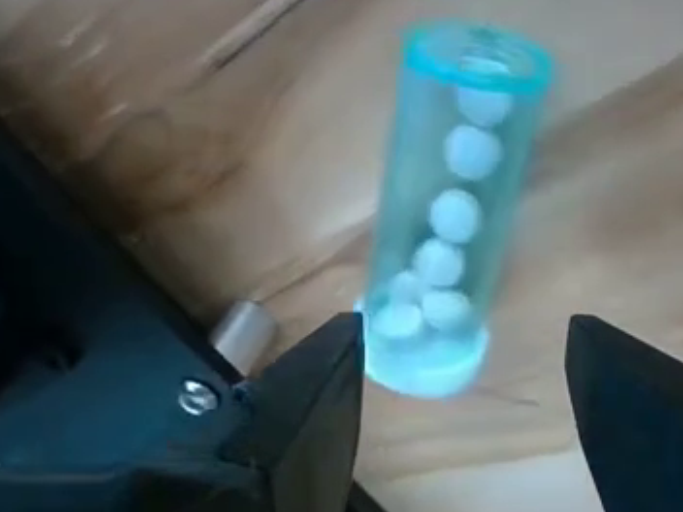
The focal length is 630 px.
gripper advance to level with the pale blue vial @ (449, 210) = 0.015 meters
